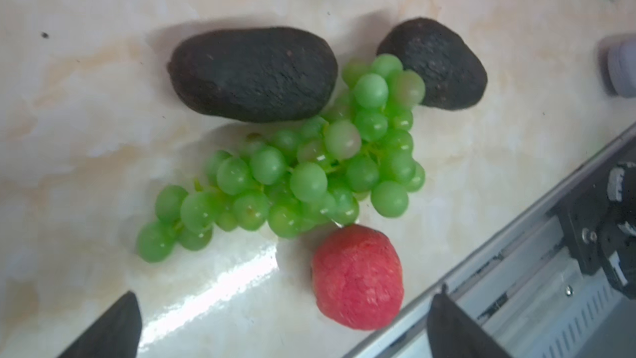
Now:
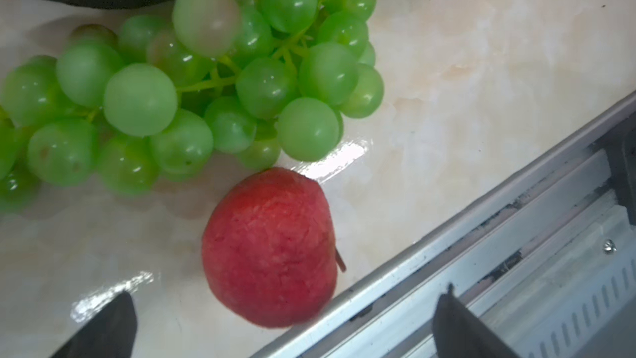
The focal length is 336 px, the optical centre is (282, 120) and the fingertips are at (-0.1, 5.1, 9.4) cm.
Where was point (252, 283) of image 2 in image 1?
[357, 296]
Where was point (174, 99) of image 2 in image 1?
[326, 182]
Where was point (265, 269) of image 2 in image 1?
[363, 287]
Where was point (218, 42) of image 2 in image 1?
[349, 152]
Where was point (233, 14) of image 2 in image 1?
[357, 137]
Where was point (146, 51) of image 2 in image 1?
[297, 152]
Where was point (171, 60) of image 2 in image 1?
[314, 158]
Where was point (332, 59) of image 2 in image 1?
[401, 159]
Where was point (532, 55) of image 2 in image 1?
[501, 147]
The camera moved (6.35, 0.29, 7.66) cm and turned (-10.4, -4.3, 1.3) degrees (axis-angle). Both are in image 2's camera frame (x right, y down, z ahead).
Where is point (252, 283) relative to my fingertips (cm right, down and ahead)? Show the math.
Match in image 1: (357, 296)
Lens distortion: small
With the camera's turn undone = (357, 296) rotated by (10.4, 4.3, -1.3) degrees = (381, 225)
Parallax in x = 381 − 252 = 129 px
Pixels from centre = 381 − 282 = 99 px
Depth = (focal length × move right − pixels from centre × move ahead) / parallax = (336 × 6.35 − 99 × 7.66) / 129 = (2133.6 − 758.34) / 129 = 1375.26 / 129 = 10.7 cm
Right of the camera ≈ -0.9 cm
Down from the camera ≈ 4.8 cm
Offset = (right, down, depth) − fingertips = (-0.9, 4.8, 10.7) − (-0.1, 5.1, 9.4) = (-0.8, -0.3, 1.3) cm
Between the fingers? maybe
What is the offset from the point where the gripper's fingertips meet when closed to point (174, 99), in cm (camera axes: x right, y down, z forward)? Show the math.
Match in image 1: (326, 182)
Lens distortion: small
With the camera's turn undone = (326, 182) rotated by (10.4, 4.3, -1.3) degrees = (352, 119)
Parallax in x = 352 − 174 = 178 px
Pixels from centre = 352 − 282 = 70 px
Depth = (focal length × move right − pixels from centre × move ahead) / parallax = (336 × 6.35 − 70 × 7.66) / 178 = (2133.6 − 536.2) / 178 = 1597.4 / 178 = 9.0 cm
Right of the camera = (x − centre x) × depth / focal length = (174 − 282) × 9.0 / 336 = -2.9 cm
Down from the camera = (y − centre y) × depth / focal length = (99 − 120) × 9.0 / 336 = -0.6 cm
Offset = (right, down, depth) − fingertips = (-2.9, -0.6, 9.0) − (-0.1, 5.1, 9.4) = (-2.8, -5.7, -0.4) cm
Between the fingers? no
